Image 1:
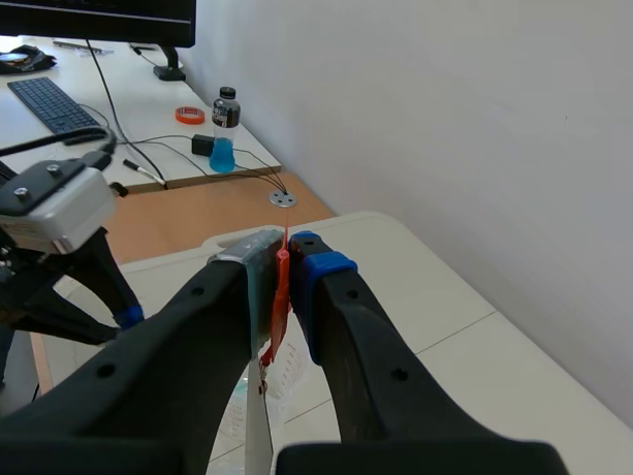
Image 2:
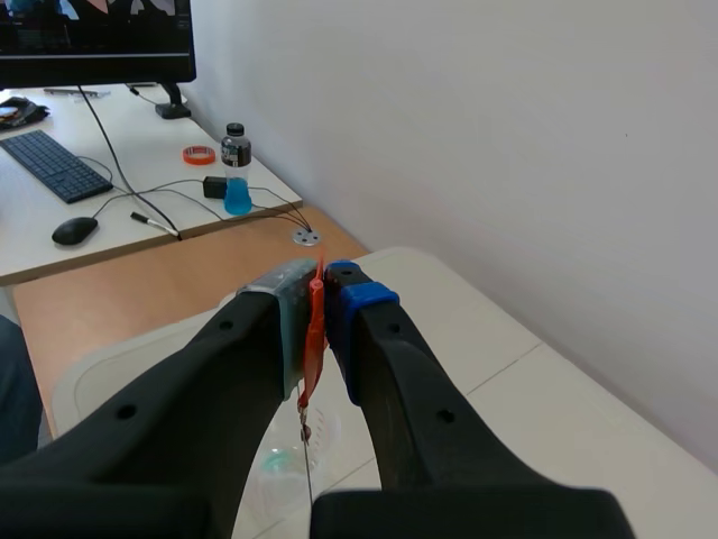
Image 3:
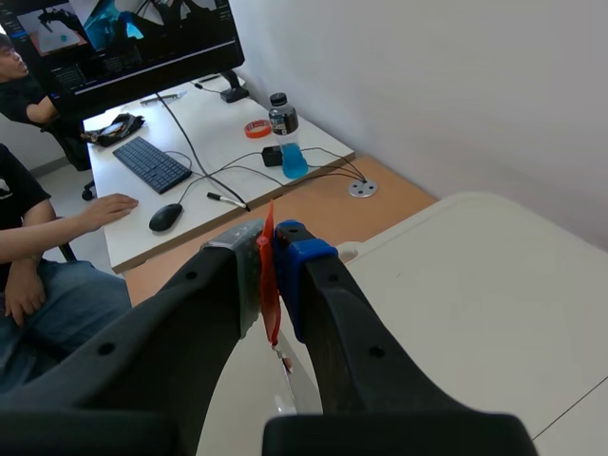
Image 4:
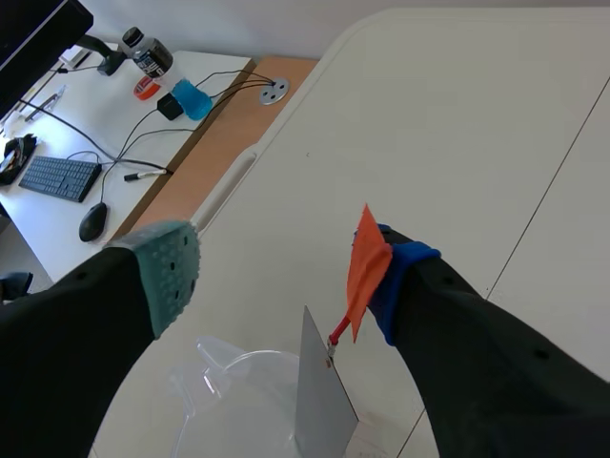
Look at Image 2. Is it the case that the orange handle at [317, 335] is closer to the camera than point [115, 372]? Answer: yes
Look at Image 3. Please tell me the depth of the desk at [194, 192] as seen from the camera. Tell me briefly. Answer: Depth: 1058mm.
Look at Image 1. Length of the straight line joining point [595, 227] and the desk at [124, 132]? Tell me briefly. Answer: It comes to 1183mm.
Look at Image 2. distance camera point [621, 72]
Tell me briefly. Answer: The depth is 555mm.
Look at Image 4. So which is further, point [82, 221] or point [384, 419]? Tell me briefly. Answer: It would be point [82, 221].
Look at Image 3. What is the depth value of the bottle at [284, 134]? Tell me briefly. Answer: I'd say 944mm.
